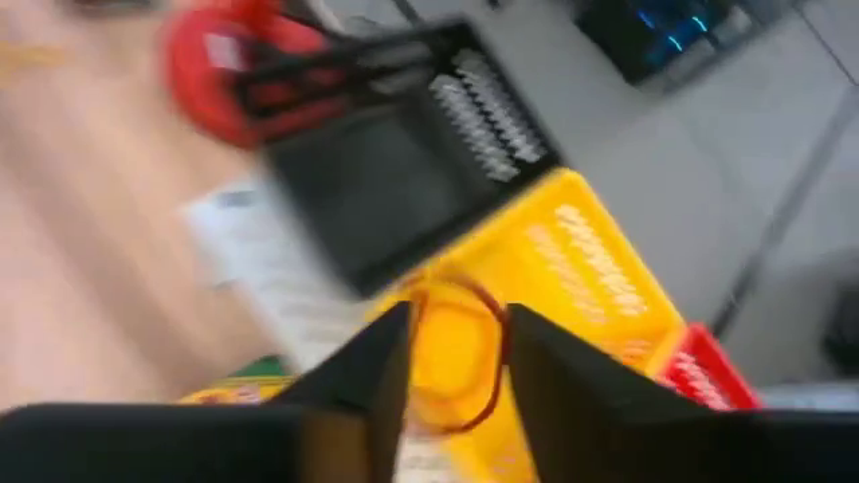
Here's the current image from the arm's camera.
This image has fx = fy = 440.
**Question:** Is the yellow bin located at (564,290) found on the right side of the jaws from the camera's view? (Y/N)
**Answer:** Y

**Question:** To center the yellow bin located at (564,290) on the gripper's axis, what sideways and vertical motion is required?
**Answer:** right 7.8cm; down 7.1cm

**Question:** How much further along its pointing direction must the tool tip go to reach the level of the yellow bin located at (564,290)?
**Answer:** 15.6cm

